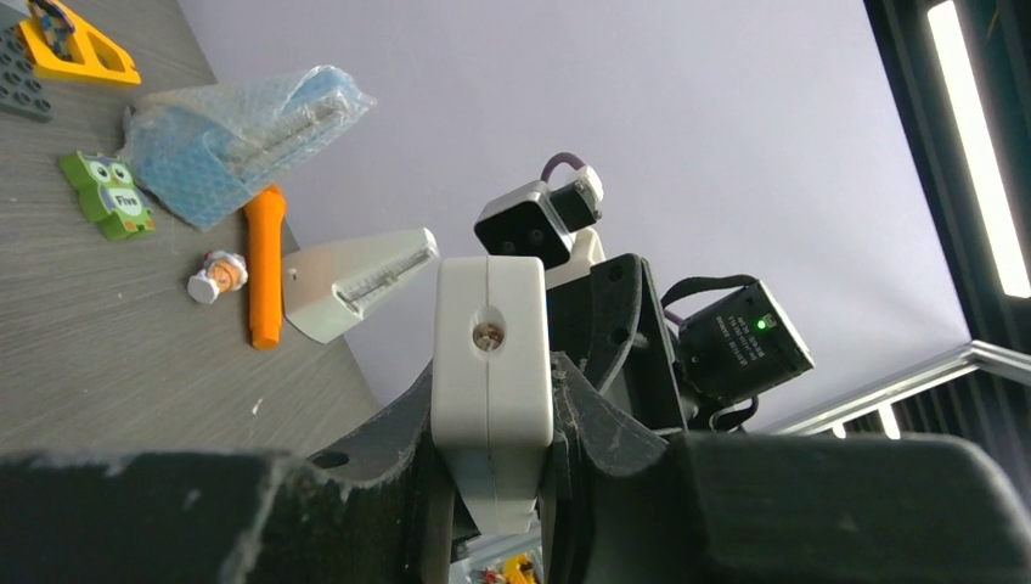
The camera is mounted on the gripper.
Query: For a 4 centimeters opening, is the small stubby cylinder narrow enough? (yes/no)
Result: no
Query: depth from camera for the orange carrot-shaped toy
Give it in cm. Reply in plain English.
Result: Its depth is about 58.1 centimeters.
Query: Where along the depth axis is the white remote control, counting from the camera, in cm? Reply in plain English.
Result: Depth: 9.2 centimeters.
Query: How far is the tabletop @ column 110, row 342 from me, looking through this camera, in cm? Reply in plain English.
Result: I'd estimate 38.5 centimeters.
